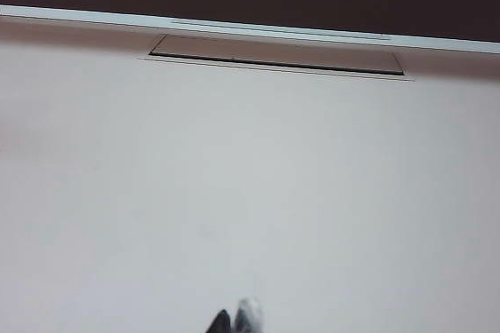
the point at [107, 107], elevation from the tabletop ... 0 cm.
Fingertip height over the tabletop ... 13 cm.
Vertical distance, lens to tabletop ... 22 cm.
